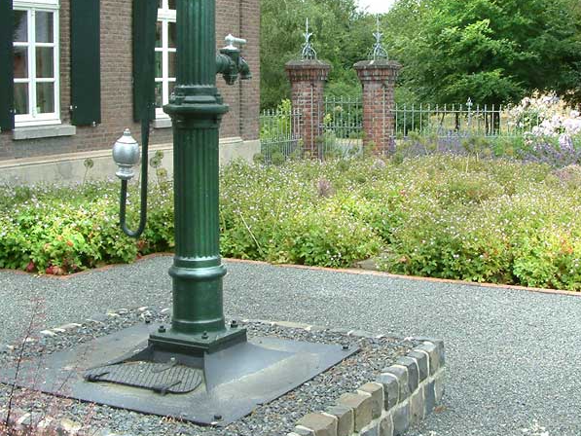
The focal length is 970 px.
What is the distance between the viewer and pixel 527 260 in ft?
27.1

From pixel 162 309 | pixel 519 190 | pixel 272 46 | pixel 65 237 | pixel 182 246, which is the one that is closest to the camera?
pixel 182 246

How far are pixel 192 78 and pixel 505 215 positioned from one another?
5.38 metres

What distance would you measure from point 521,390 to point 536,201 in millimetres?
4381

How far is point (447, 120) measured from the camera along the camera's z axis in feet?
99.7

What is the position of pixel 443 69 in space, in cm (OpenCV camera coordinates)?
(565, -549, 3572)

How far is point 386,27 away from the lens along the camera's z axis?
4605 centimetres

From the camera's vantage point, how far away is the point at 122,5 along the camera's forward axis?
1509 centimetres

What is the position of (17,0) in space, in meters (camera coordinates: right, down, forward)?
(-3.64, -2.90, 13.09)

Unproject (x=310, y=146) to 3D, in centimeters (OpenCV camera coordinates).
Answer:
(41, -142, 1935)

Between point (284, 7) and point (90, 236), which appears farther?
point (284, 7)

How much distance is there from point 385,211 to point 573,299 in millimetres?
2976

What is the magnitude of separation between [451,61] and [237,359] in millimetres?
31572

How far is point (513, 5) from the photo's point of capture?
33986 millimetres

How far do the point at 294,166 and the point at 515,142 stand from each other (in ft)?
17.4

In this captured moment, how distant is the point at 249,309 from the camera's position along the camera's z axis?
7318 millimetres

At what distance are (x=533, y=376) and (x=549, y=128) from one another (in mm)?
12291

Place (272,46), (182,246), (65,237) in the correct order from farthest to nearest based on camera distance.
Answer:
(272,46), (65,237), (182,246)

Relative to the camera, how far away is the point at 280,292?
26.1 feet

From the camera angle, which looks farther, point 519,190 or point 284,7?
point 284,7

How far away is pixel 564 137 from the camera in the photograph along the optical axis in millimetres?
16576

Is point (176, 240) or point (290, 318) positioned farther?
point (290, 318)

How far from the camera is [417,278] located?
847 centimetres
